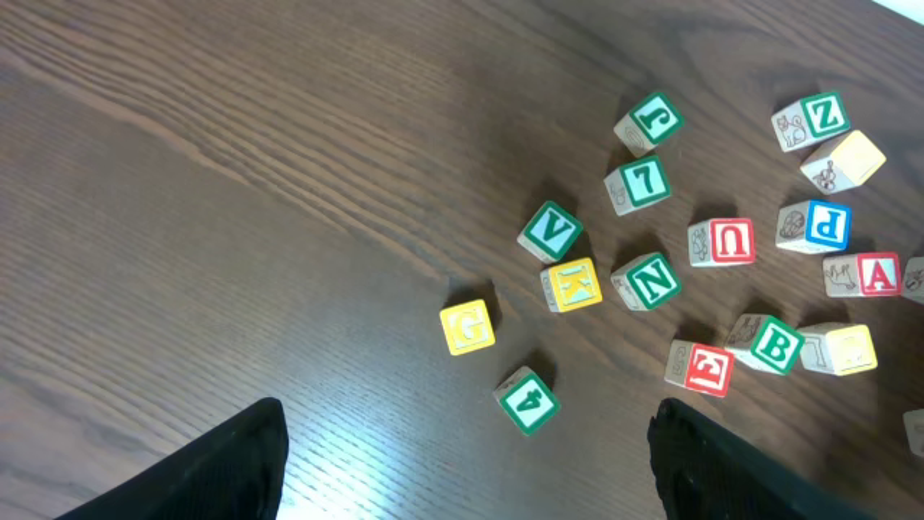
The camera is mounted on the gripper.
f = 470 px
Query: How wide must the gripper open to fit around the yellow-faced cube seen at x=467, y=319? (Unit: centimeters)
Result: ~3.1 cm
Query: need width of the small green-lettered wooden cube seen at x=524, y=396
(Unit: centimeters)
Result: ~3.0 cm
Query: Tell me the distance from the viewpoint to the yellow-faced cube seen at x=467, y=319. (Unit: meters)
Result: ~0.304 m
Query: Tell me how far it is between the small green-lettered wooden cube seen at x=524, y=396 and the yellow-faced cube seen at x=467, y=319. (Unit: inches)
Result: ~2.4 in
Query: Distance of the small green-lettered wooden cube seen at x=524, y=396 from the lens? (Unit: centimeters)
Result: ~30.1 cm
